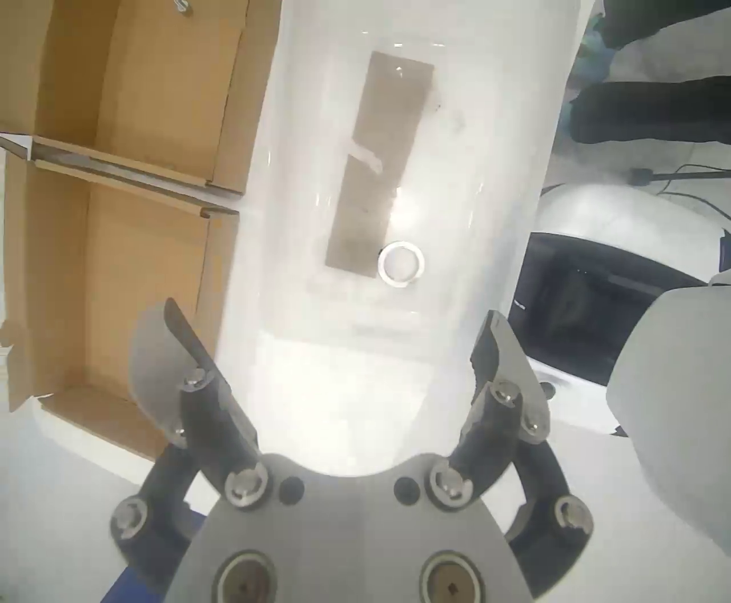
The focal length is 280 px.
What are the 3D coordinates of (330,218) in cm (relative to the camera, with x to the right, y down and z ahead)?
(-2.7, -8.9, 29.6)

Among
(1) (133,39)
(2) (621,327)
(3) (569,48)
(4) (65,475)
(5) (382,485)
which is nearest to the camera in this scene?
(5) (382,485)

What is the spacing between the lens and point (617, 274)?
60.0 cm

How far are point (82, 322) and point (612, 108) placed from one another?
1.137 metres

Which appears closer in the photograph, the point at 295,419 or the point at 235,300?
the point at 235,300

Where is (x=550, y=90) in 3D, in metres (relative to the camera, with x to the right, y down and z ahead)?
(0.185, -0.200, 0.242)

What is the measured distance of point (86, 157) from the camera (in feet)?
1.006

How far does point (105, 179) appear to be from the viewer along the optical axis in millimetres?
242

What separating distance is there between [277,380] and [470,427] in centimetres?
31.1

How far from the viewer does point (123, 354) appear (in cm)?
37.0

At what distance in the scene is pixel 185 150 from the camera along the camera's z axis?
11.40 inches

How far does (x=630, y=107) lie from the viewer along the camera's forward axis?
549 mm

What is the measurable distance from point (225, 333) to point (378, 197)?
0.248 meters

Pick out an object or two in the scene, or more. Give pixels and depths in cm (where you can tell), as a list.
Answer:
- white ring [401, 264]
- clear plastic tray [456, 228]
- brown card [377, 165]: 27.8 cm

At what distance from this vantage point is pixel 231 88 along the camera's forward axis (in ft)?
0.722

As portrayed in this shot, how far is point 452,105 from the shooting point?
0.842 feet

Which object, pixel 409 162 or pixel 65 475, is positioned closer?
pixel 409 162

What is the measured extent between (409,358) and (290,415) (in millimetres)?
175
